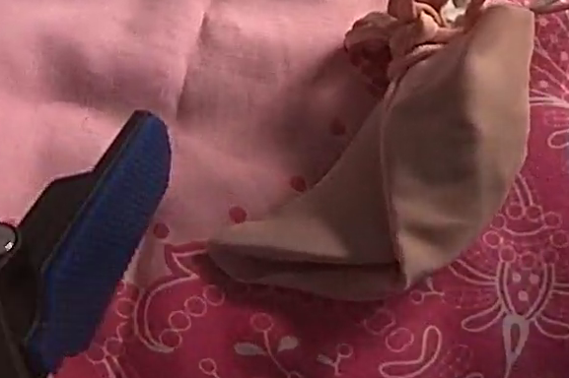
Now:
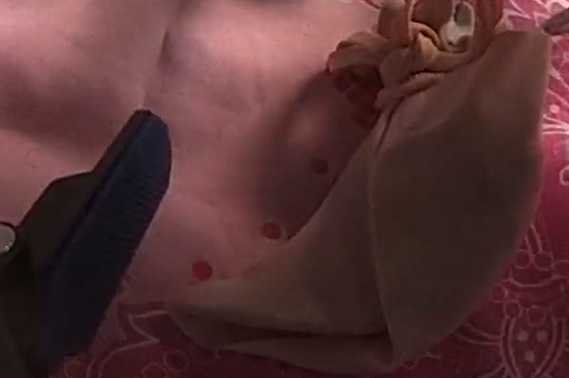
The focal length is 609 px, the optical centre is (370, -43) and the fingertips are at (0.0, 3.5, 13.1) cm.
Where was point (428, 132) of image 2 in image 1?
[428, 90]
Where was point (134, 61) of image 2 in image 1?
[178, 41]
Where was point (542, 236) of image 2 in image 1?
[533, 191]
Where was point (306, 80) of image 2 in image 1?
[326, 55]
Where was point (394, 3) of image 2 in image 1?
out of view
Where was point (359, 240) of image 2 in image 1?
[372, 183]
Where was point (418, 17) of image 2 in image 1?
out of view
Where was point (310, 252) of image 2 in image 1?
[329, 198]
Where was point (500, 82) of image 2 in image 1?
[489, 50]
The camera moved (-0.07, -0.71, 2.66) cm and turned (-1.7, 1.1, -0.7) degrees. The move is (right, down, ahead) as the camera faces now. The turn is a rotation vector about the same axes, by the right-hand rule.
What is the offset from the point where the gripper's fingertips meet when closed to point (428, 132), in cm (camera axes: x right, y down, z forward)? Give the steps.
Same point in image 1: (428, 90)
Lens distortion: small
Without the rotation = (428, 90) rotated by (1.7, -1.1, 0.7) degrees = (414, 72)
Disparity in y = 72 - 132 = -60 px
Pixels from centre = 72 - (-43) = 115 px
Depth = (focal length * move down - pixels from centre * move ahead) / disparity = (609 * (-0.71) - 115 * 2.66) / (-60) = (-432.39 - 305.9) / (-60) = -738.29 / (-60) = 12.3 cm
Right of the camera ~ 1.2 cm
Down from the camera ~ 3.7 cm
From the fingertips = (right, down, depth) - fingertips = (1.2, 3.7, 12.3) - (0.0, 3.5, 13.1) = (1.2, 0.2, -0.8) cm
Is that point where the fingertips would close? yes
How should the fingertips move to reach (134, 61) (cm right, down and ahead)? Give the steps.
Same point in image 1: (178, 41)
Lens distortion: too large to triangulate
Depth ~ 14.2 cm
Right of the camera ~ -5.9 cm
Down from the camera ~ 2.6 cm
From the fingertips = (right, down, depth) - fingertips = (-5.9, 2.6, 14.2) - (0.0, 3.5, 13.1) = (-5.9, -0.9, 1.1) cm
Is that point where the fingertips would close? no
